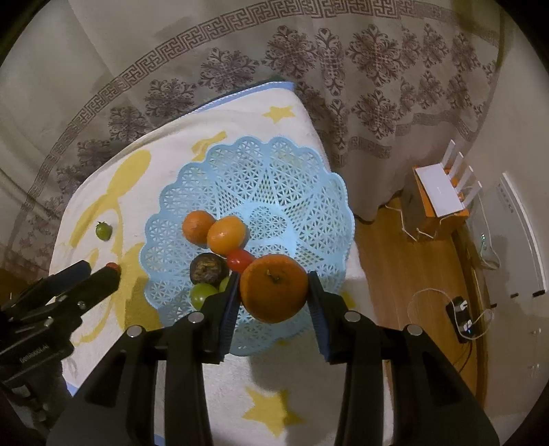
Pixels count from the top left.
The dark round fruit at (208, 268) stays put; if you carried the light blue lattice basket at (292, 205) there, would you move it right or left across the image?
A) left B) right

A

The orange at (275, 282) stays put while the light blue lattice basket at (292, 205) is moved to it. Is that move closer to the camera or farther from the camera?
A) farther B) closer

B

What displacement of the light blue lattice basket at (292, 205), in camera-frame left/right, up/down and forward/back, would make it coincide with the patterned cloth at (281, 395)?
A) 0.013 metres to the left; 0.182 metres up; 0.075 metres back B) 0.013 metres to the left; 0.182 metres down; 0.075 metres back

B

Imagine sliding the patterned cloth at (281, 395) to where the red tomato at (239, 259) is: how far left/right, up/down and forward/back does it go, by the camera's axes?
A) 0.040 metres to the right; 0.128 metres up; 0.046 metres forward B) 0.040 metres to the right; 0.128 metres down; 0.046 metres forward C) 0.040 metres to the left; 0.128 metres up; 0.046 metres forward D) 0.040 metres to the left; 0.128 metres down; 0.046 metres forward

C

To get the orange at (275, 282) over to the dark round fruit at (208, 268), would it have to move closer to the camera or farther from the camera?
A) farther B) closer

A

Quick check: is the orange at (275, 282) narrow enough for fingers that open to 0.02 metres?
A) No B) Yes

A

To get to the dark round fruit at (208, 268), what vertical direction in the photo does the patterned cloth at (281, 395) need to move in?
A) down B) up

B

